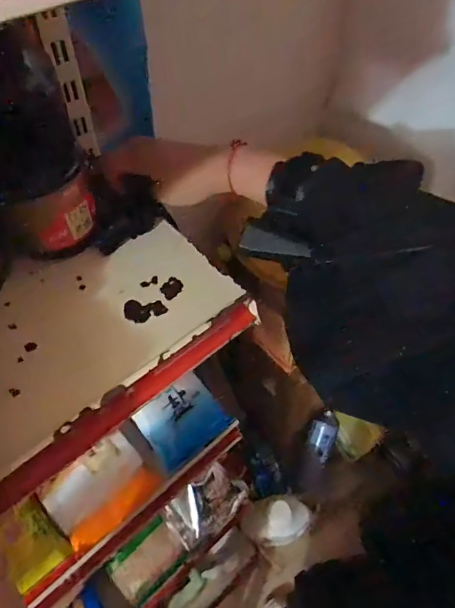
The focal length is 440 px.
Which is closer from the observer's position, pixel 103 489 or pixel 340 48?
pixel 103 489

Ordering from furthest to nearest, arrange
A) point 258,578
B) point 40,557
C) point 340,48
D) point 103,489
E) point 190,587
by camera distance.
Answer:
point 258,578, point 190,587, point 340,48, point 103,489, point 40,557

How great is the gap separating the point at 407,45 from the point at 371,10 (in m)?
0.092

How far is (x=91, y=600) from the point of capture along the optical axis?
2.524 feet

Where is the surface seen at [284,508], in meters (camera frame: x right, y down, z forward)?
(0.144, 0.513, 1.122)

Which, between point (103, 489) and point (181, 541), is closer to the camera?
point (103, 489)

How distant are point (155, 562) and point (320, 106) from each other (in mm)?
937

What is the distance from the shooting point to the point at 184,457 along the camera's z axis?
623 millimetres

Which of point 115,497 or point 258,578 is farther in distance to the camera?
point 258,578

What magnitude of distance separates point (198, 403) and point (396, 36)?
2.140 feet

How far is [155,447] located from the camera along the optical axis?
622 mm

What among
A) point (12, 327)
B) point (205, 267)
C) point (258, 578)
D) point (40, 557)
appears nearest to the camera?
point (12, 327)

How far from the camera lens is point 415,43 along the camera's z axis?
673 mm

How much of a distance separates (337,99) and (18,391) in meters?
0.789

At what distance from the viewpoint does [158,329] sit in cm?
37.8

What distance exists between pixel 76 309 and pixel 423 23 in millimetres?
646

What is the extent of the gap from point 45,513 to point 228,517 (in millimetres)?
421

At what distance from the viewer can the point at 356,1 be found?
28.61 inches

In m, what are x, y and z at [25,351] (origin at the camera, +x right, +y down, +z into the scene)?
(-0.166, 0.039, 0.369)

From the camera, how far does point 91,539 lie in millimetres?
559

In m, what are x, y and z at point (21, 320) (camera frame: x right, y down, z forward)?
(-0.178, 0.014, 0.386)

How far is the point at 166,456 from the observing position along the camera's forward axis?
2.039 ft

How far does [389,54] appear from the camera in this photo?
722 millimetres
